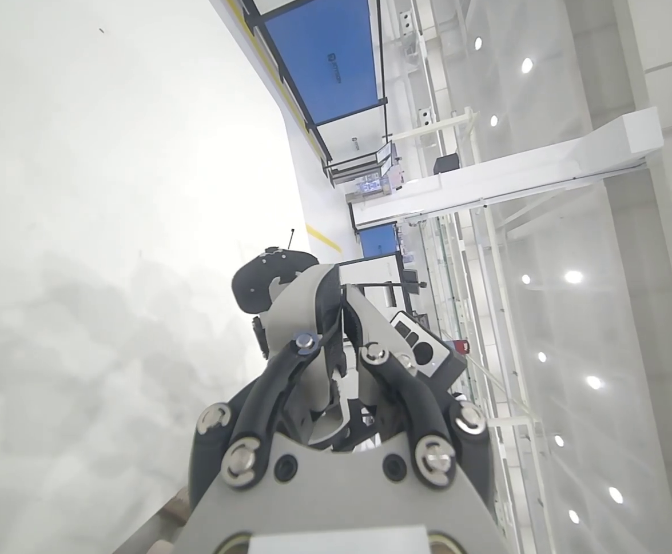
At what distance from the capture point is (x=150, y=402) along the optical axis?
0.615 ft

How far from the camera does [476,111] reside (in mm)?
3581

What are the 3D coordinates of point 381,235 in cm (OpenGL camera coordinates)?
(69.3, 62.7, -400.2)

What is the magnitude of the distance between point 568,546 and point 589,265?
12.349 ft

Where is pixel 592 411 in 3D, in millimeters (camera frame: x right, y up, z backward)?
(2650, -1382, -2579)

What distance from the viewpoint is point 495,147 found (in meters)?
3.332

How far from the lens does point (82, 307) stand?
157 mm

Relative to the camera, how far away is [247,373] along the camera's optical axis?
1.035 feet

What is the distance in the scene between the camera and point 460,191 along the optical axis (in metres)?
2.501

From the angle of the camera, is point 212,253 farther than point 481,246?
No

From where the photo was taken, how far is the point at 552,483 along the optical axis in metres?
3.345

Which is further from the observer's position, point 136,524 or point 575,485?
point 575,485

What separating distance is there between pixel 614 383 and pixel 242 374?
134.09 inches

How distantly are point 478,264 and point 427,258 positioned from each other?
762mm

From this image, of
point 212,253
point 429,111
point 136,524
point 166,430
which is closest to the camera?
point 136,524

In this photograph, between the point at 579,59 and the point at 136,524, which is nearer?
the point at 136,524

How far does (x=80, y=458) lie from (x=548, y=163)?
294.2 cm

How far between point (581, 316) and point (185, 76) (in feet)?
11.646

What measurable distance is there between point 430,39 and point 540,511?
699.2 cm

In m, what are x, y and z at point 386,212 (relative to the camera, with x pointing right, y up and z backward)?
(0.637, 0.807, -3.347)

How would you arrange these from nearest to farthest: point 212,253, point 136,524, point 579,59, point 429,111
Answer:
point 136,524 < point 212,253 < point 579,59 < point 429,111

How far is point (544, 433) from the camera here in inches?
133.93

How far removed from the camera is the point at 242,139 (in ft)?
1.364
